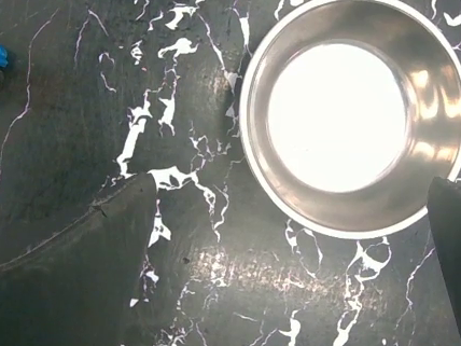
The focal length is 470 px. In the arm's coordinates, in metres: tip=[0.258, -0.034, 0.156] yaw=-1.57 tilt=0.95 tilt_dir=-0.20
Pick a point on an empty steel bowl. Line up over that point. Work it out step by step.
Empty steel bowl: at (355, 224)
Where the gripper would land: (229, 170)
Error right in the image ≈ 0.068 m
Error up in the image ≈ -0.029 m
Image right, in the arm's axes = (cos(yaw), sin(yaw)) = (cos(-1.57), sin(-1.57)) = (0.001, -1.000)
Image up, in the arm's axes = (-sin(yaw), cos(yaw)) = (1.000, 0.001)
Move = error right × image right + error up × image up = 0.068 × (0.001, -1.000) + (-0.029) × (1.000, 0.001) = (-0.029, -0.068) m
Target = tip + move = (0.258, -0.034) + (-0.029, -0.068) = (0.229, -0.102) m
Distance to move = √((-0.029)² + (-0.068)²) = 0.074 m
Lined up before the move (within 0.02 m)? 0.074 ≥ 0.02, so no
